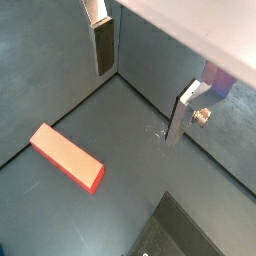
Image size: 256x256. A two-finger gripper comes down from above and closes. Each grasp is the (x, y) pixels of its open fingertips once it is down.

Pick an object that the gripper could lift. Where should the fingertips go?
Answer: [[56, 175], [77, 143]]

